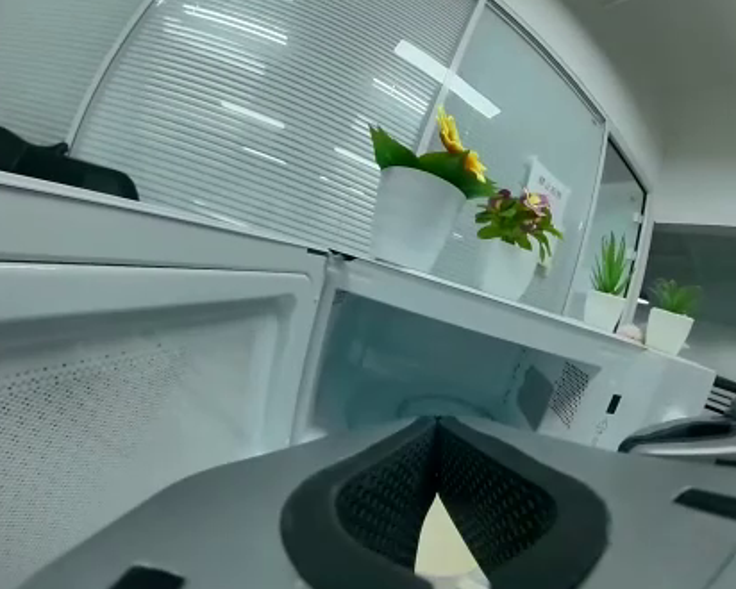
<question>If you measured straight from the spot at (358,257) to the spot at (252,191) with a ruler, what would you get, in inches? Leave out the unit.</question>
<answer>26.6</answer>
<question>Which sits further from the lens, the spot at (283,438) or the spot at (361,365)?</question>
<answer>spot at (361,365)</answer>
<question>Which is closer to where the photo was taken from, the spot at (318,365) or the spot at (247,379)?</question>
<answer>spot at (247,379)</answer>
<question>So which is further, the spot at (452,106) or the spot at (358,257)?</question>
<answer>spot at (452,106)</answer>
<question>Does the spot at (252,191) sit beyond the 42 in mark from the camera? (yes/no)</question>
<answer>No</answer>
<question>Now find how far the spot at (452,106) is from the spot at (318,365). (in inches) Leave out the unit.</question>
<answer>41.6</answer>
